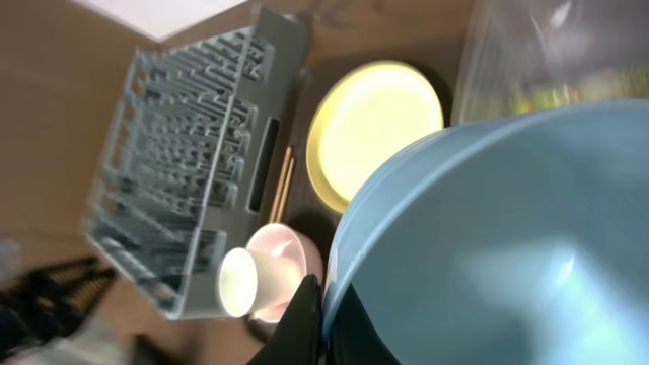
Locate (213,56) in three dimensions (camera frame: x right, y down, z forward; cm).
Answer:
(-18.4, -21.3, 55.9)

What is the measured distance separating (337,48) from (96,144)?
768 mm

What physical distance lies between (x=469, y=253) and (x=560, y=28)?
0.905ft

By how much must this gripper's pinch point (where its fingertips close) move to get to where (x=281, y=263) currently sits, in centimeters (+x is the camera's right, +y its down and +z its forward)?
(-5.0, 6.7, 31.5)

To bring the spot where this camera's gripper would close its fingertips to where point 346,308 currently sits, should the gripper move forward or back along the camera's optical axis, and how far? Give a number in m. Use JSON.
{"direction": "back", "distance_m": 0.024}

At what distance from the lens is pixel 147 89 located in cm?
75.5

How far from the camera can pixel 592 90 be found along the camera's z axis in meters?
0.27

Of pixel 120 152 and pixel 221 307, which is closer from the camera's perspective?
pixel 221 307

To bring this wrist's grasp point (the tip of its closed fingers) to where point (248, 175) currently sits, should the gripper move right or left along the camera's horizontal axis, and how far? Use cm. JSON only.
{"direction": "left", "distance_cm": 10.7}

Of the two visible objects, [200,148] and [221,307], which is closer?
[221,307]

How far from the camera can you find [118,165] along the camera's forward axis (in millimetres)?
789

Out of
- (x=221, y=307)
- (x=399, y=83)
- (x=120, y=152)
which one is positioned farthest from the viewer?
(x=120, y=152)

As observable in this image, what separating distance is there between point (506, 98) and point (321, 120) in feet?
0.74

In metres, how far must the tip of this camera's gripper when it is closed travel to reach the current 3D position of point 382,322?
0.05

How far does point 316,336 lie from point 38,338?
17.92 inches

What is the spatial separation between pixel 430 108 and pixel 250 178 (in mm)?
272

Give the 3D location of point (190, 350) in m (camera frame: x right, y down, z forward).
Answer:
(-0.231, 0.297, 0.573)

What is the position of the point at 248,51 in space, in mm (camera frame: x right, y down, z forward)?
(-103, -184, 464)

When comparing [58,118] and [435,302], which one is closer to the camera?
[435,302]

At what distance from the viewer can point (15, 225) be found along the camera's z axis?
0.80 meters

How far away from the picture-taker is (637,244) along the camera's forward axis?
4.67 inches

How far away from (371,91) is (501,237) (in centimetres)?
31.2

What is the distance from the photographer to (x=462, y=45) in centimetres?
35.4

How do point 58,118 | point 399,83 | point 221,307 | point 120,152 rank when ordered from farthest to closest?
point 58,118 → point 120,152 → point 221,307 → point 399,83

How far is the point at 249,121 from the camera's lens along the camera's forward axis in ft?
1.58

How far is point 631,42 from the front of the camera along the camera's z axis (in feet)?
0.86

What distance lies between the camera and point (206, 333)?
1.815 feet
